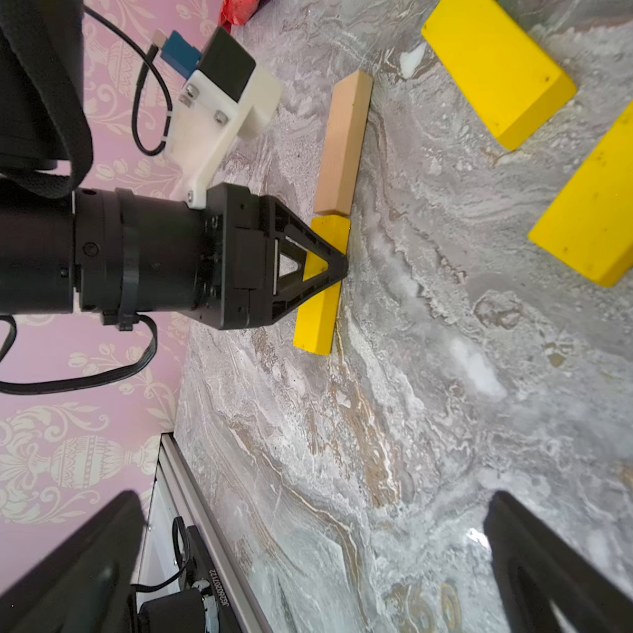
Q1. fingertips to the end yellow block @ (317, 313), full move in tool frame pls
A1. 0.4 centimeters right, 2.4 centimeters down and 15.8 centimeters forward

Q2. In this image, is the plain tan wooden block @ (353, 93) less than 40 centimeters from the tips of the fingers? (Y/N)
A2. Y

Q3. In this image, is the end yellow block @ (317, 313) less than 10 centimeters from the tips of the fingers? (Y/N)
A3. N

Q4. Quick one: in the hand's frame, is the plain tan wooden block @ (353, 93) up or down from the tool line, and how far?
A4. 10.3 centimeters up

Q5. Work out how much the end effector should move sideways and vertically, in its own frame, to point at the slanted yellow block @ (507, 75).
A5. 8.4 centimeters right and 10.4 centimeters up

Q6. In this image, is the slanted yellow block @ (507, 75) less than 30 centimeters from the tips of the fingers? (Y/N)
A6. Y

